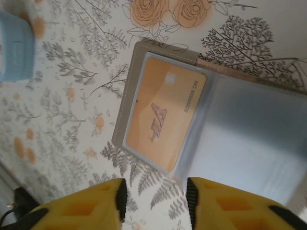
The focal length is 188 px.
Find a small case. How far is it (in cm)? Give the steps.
Location: (14, 46)
Edges: (17, 16), (17, 80)
Apparent span = 80 − 16 = 64 px
Physical span ≈ 8.4 cm
Distance from the camera = focal length × physical span / apparent span = 188 × 8.4 / 64 = 24.7 cm
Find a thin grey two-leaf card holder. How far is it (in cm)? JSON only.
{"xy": [259, 144], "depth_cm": 12.0}
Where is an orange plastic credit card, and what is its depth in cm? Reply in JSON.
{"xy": [165, 130], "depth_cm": 15.7}
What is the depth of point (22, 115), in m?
0.307
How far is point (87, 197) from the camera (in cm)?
7.0
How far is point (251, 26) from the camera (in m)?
0.123
